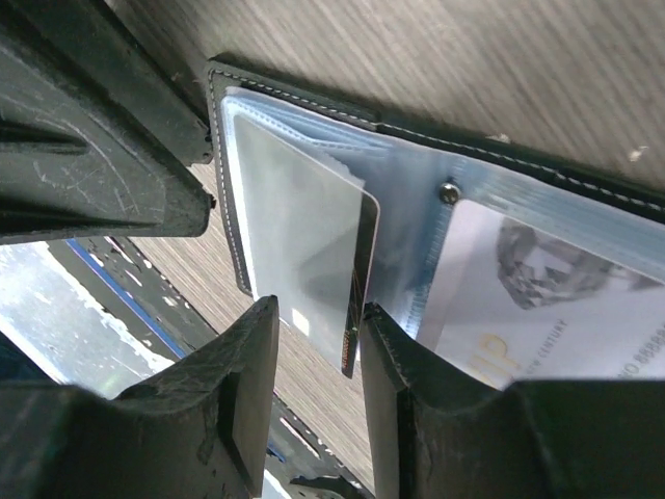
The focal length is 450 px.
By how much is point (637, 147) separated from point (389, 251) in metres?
0.062

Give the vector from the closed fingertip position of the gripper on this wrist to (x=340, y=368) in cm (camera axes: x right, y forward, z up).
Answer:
(0.8, 2.2, -2.5)

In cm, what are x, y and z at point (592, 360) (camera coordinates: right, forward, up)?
(6.6, 11.4, -2.8)

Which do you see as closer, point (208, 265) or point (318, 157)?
point (318, 157)

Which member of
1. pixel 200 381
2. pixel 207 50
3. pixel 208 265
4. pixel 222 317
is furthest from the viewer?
pixel 222 317

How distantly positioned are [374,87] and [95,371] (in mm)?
468

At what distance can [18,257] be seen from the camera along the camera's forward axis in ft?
1.168

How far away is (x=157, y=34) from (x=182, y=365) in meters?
0.104

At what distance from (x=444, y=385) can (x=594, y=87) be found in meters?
0.064

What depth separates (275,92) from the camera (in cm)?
12.2

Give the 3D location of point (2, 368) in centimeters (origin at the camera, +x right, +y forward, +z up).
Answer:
(-63.8, 84.7, -23.0)

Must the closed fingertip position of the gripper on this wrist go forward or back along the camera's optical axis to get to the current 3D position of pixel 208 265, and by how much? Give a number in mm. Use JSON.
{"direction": "forward", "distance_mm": 60}

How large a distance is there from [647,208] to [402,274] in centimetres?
6.1

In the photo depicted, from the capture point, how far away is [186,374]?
8.4cm

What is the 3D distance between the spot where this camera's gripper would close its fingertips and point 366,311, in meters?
0.022

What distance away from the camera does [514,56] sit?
0.091 metres

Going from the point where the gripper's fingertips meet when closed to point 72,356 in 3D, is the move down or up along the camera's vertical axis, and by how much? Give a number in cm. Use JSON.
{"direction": "down", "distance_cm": 9.7}

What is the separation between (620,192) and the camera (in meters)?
0.094

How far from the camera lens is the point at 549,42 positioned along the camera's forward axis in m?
0.086

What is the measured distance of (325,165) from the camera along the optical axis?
119 millimetres

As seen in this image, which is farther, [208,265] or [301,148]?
[208,265]

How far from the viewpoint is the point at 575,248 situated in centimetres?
10.1

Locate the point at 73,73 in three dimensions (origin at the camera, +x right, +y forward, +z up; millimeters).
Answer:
(-54, 92, 36)

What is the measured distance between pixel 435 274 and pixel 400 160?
0.035 meters

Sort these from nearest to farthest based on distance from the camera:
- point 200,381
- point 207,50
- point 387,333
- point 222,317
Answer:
point 200,381, point 387,333, point 207,50, point 222,317

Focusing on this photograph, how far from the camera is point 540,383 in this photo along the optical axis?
0.116ft

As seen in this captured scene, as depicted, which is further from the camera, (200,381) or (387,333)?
(387,333)
